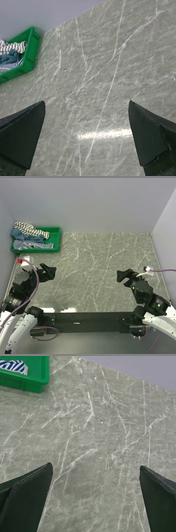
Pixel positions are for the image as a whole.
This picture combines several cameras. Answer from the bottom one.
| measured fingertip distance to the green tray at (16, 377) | 36 cm. |
